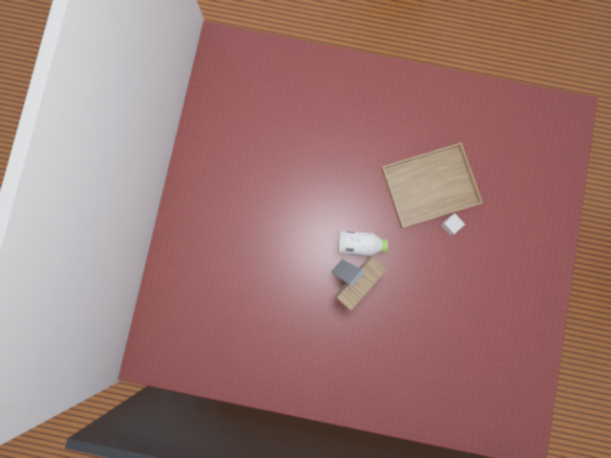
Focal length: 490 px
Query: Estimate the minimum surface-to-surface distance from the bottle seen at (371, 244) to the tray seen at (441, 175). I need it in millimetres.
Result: 49
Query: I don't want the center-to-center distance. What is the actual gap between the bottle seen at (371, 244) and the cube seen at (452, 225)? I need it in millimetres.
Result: 142
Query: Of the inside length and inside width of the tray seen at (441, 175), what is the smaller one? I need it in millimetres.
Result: 151
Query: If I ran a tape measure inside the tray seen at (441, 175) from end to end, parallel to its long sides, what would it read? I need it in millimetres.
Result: 197
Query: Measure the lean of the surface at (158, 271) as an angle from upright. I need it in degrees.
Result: 90
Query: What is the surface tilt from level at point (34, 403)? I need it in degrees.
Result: 90
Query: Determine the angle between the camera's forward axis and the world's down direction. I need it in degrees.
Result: 6
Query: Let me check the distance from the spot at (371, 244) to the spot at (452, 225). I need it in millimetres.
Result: 203
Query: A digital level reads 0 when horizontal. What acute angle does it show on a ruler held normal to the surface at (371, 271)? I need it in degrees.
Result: 90
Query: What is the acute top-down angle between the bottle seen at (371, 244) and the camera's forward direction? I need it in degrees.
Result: 87
